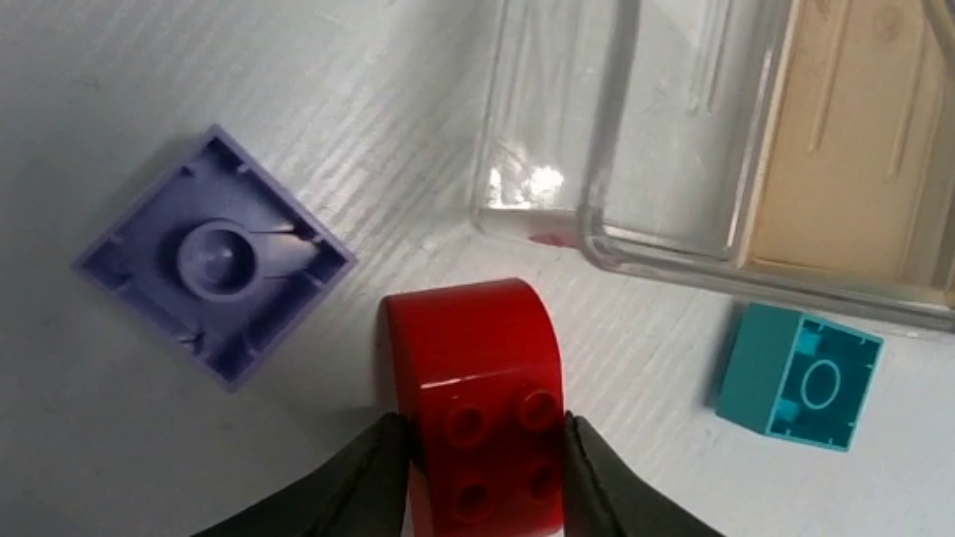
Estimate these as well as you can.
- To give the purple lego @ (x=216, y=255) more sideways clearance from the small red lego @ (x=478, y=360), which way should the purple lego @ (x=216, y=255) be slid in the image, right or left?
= left
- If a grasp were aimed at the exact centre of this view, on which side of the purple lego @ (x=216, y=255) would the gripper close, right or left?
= right
